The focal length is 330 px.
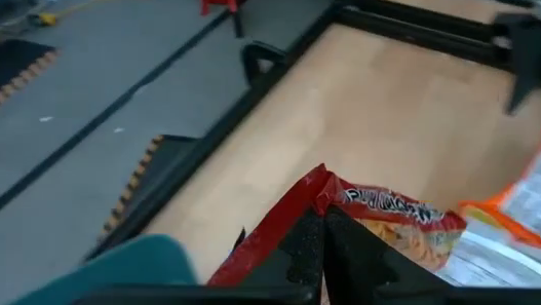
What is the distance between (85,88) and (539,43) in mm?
2207

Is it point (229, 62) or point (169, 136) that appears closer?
point (169, 136)

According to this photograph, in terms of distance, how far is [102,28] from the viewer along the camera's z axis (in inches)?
95.44

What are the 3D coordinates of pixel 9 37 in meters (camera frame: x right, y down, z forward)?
(-1.862, -0.822, 2.479)

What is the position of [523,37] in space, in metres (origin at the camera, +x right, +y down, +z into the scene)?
(0.238, -0.108, 0.299)

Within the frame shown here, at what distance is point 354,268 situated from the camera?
0.066 metres

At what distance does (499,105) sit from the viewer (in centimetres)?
42.5

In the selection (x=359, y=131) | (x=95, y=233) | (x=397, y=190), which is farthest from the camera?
(x=95, y=233)

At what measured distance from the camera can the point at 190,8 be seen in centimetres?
246.2

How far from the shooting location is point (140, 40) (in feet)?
7.462

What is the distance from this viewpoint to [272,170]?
1.322 ft

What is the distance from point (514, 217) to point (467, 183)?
62 millimetres

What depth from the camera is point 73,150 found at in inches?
67.80

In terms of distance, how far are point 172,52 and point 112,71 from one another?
381 millimetres

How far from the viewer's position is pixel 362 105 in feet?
1.484

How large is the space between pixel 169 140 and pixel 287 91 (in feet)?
4.264

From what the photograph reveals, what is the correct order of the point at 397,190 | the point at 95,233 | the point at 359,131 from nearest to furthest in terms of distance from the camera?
the point at 397,190 → the point at 359,131 → the point at 95,233

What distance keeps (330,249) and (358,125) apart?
36.7 centimetres

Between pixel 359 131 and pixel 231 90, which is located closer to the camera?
pixel 359 131

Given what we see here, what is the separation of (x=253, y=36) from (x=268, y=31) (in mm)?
110

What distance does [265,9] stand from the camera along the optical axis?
2.343 metres

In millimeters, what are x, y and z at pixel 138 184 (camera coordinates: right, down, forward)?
(-597, 145, 1533)

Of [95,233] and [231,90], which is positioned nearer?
[95,233]
